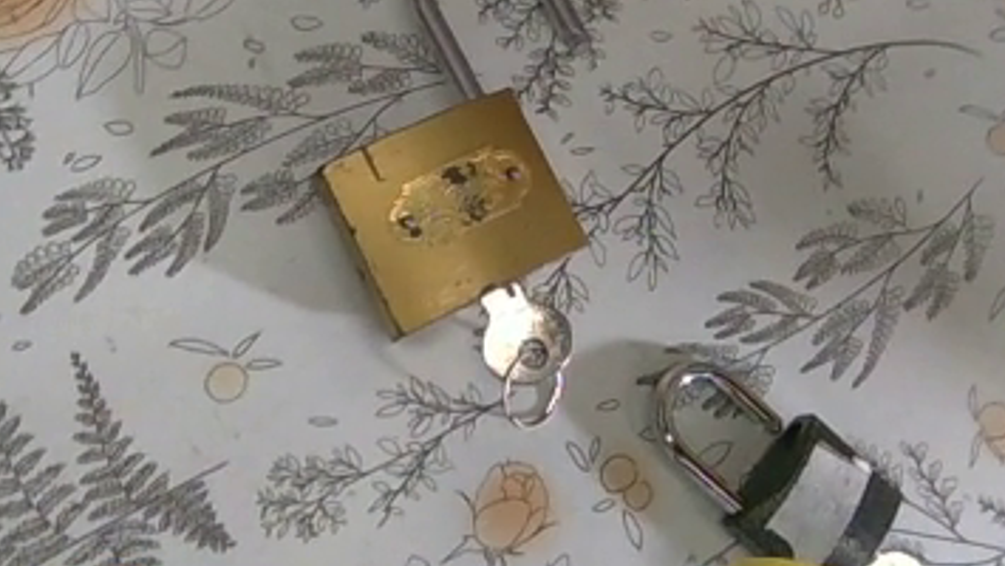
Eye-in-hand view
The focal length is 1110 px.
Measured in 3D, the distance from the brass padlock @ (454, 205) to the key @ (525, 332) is 4 cm.
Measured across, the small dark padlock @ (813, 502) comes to 3 cm.
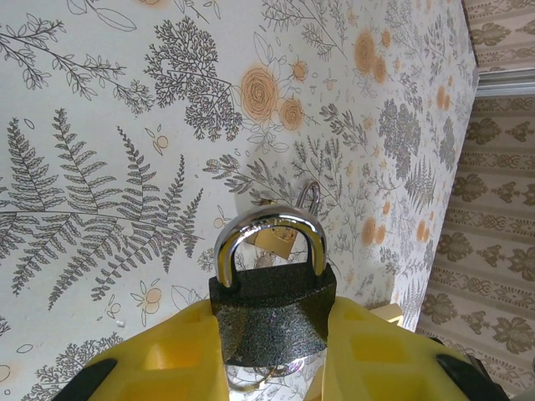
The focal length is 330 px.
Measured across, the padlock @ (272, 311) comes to 3 cm.
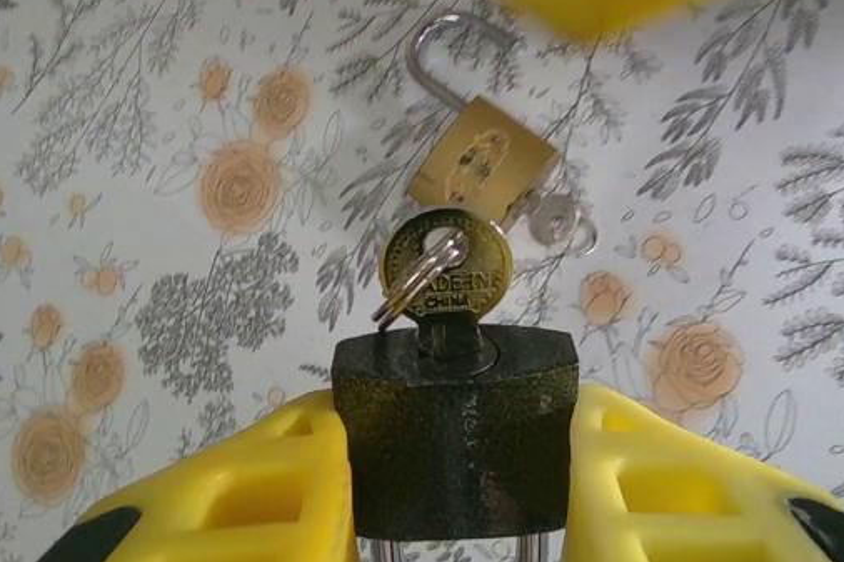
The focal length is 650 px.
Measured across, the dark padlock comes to 3 cm.
